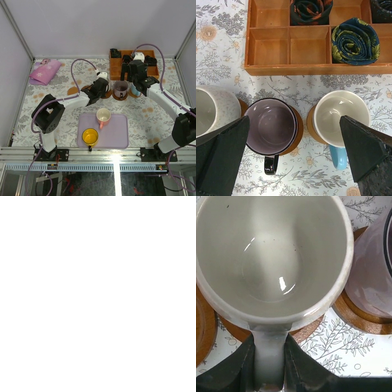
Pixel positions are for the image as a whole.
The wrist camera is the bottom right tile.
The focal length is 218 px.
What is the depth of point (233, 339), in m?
0.21
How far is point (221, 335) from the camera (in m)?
0.21
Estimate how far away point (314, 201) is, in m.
0.11
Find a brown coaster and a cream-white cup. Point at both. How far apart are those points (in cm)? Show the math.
Brown coaster: at (311, 330), depth ≈ 20.4 cm
Cream-white cup: at (270, 246), depth ≈ 14.4 cm
Difference across the image ≈ 7.1 cm
Depth difference = 20.4 - 14.4 = 6.0 cm
Distance = √(difference across the image² + depth difference²) = √(7.1² + 6.0²) = 9.3 cm
